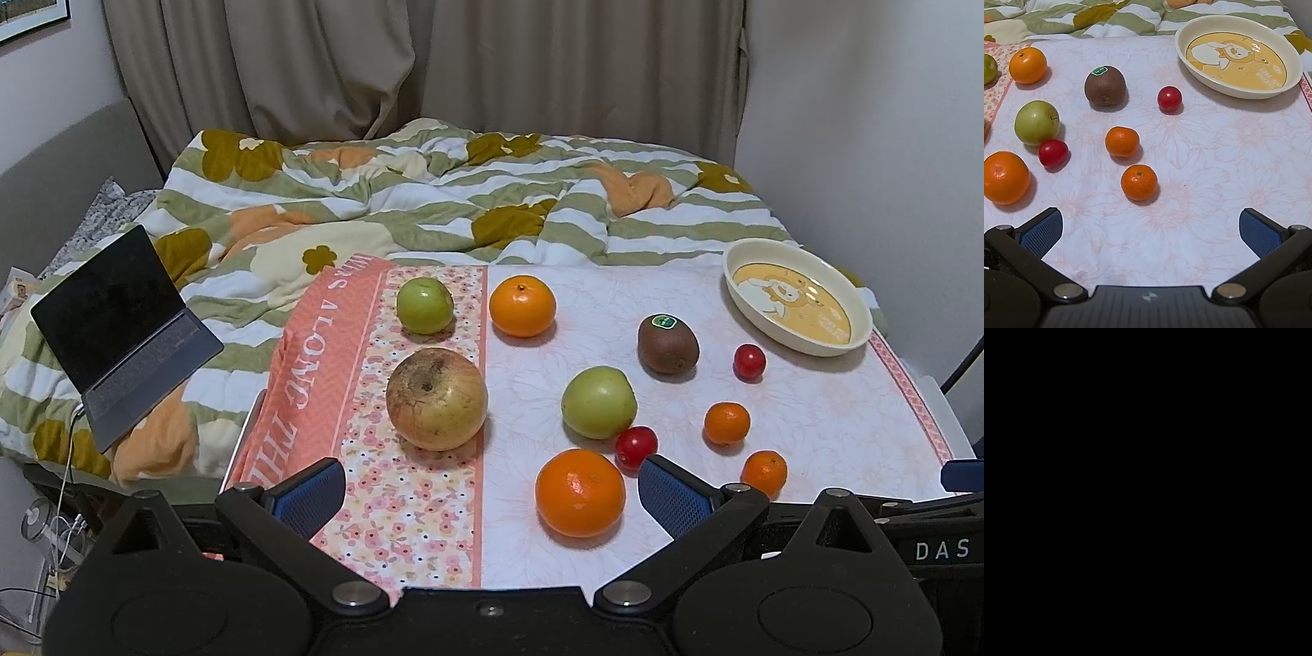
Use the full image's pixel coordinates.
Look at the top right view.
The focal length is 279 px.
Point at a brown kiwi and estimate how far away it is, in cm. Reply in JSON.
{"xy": [1105, 87], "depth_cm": 33.3}
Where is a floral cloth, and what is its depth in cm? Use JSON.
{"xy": [1220, 158], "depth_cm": 31.3}
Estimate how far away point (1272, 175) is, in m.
0.297
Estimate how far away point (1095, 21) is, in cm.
80.6
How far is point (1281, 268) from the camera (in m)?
0.065
